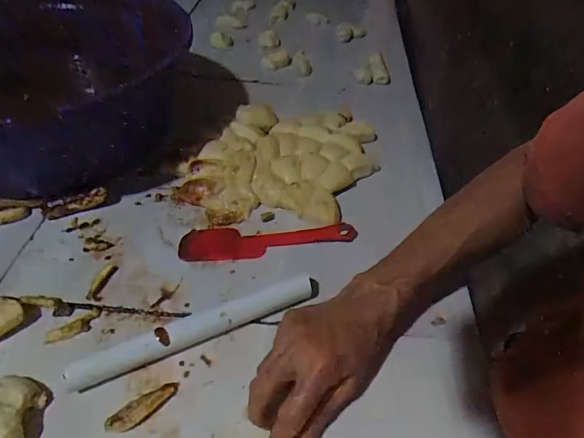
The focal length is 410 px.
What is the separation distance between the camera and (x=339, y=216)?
522mm

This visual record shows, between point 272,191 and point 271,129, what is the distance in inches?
5.88

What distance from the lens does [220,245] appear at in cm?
48.2

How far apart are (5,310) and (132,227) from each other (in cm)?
15.3

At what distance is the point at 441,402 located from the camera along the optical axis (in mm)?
399

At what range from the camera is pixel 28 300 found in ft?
1.357

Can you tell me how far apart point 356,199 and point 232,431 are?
32.8 centimetres

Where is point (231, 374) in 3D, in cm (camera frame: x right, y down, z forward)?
(-5.5, 14.3, 37.8)

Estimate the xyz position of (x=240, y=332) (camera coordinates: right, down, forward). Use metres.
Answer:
(-0.051, 0.111, 0.403)

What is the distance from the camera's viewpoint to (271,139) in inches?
23.46

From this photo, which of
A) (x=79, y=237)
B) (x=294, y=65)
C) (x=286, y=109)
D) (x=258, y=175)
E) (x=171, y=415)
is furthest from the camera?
(x=286, y=109)

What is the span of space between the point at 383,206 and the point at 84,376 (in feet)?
1.326

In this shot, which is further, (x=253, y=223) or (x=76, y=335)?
(x=253, y=223)

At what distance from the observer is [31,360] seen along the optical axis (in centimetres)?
37.8

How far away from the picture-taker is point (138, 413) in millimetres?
340

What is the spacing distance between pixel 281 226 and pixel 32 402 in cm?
29.7

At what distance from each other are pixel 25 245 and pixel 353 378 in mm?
396

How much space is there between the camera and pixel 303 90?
874 millimetres

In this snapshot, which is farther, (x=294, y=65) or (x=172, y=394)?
(x=294, y=65)

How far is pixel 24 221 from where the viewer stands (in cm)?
49.8

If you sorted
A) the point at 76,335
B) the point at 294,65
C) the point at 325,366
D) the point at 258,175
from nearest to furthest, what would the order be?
1. the point at 325,366
2. the point at 76,335
3. the point at 258,175
4. the point at 294,65

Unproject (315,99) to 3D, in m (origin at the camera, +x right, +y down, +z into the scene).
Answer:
(0.054, -0.272, 0.932)

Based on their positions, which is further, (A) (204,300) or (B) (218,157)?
(B) (218,157)
